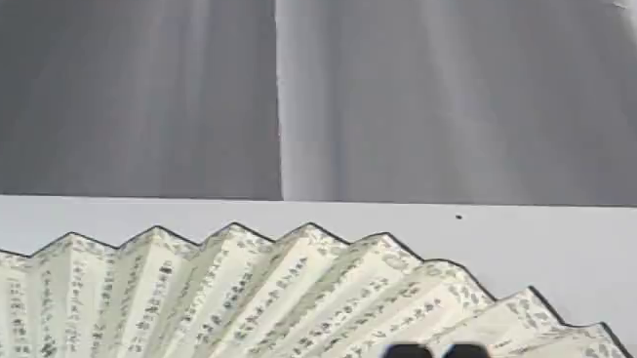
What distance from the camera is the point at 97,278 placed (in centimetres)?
59.6

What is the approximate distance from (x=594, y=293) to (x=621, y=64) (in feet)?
2.71

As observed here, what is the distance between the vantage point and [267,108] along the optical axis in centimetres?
139.6

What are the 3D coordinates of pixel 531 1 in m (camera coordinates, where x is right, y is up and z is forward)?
(0.310, 0.260, 1.274)

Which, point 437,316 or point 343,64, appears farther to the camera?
point 343,64

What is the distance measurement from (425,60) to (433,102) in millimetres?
67

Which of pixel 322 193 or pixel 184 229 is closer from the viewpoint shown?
pixel 184 229

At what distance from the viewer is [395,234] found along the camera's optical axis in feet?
2.13

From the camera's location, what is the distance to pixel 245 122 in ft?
4.63

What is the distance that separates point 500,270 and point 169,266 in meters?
0.22

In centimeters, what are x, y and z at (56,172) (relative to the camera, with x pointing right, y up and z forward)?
(-41.7, 1.0, 150.0)

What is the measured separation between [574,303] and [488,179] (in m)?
0.85

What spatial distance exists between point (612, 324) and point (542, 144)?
0.86 m

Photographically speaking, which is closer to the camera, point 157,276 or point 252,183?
point 157,276

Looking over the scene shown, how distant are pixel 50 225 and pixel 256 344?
245 millimetres

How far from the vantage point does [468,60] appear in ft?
4.33

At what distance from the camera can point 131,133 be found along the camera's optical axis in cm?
145.1

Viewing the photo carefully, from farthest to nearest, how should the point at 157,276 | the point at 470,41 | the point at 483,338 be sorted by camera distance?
the point at 470,41, the point at 157,276, the point at 483,338

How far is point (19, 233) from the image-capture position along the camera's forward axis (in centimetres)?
67.1

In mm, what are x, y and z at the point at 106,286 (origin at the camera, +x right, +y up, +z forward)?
(-132, -68, 583)

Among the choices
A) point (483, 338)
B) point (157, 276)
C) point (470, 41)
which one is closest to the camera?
point (483, 338)

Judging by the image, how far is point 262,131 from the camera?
1.41 meters

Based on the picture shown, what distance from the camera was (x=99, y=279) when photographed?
1.945 ft
